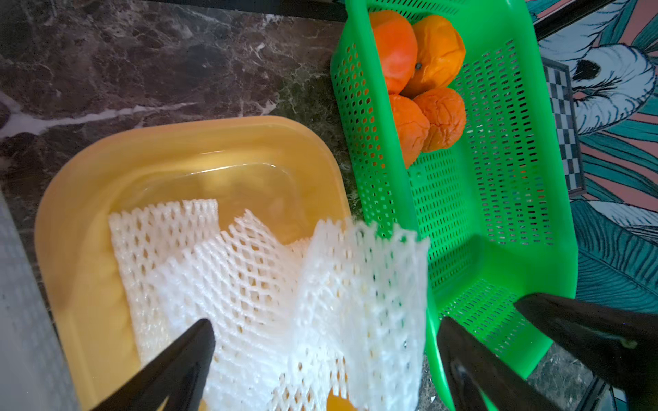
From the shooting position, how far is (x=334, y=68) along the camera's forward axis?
230 mm

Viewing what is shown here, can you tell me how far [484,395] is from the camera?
7.5 centimetres

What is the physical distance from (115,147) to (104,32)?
0.393 feet

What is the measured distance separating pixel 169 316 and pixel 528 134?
0.401m

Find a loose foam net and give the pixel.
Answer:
(358,285)

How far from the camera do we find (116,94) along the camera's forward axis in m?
0.170

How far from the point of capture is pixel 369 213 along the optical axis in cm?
23.9

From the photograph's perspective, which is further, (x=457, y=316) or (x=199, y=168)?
(x=457, y=316)

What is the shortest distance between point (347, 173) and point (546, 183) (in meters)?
0.247

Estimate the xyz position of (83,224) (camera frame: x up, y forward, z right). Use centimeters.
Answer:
(-1.3, 12.6, -13.2)

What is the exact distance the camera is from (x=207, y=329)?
0.091 meters

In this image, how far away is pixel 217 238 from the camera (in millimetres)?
161

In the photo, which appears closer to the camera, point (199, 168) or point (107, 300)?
point (107, 300)

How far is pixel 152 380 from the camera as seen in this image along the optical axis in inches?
2.55

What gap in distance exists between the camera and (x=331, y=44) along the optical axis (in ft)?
0.845

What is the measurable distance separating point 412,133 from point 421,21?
0.418 ft

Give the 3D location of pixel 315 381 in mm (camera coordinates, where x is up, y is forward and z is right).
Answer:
(-115, 154, -5)
